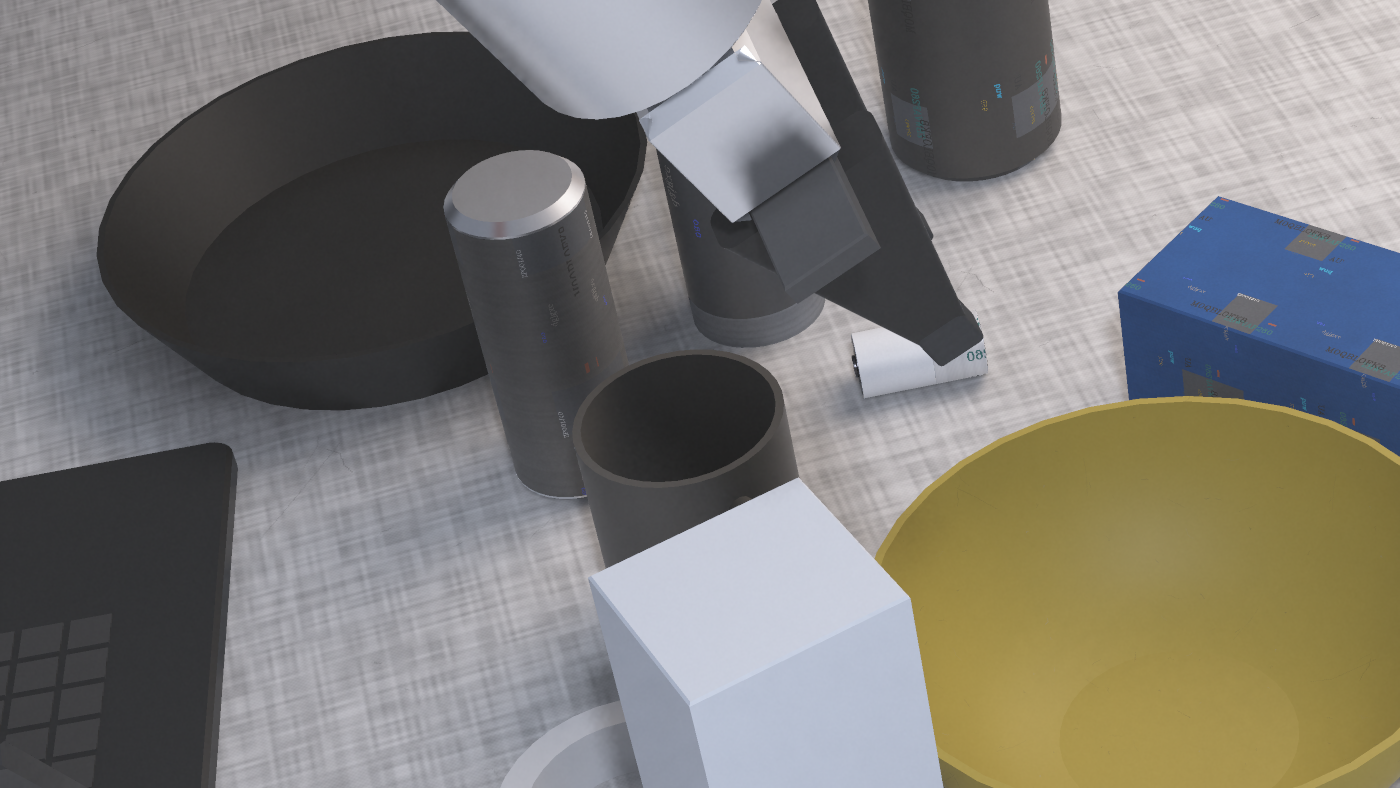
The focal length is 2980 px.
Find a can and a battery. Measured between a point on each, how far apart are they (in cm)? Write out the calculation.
Can: pixel (536, 304), depth ≈ 109.2 cm
Battery: pixel (907, 363), depth ≈ 115.7 cm
Gap in the image plane ≈ 14.2 cm
Depth gap = 115.7 - 109.2 = 6.5 cm
Straight-line distance = sqrt(gap in the image plane^2 + depth gap^2) = sqrt(14.2^2 + 6.5^2) = 15.6 cm
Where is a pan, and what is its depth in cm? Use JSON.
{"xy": [337, 219], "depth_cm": 133.0}
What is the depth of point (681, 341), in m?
1.224
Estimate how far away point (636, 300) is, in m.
1.251
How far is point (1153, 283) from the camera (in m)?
1.081
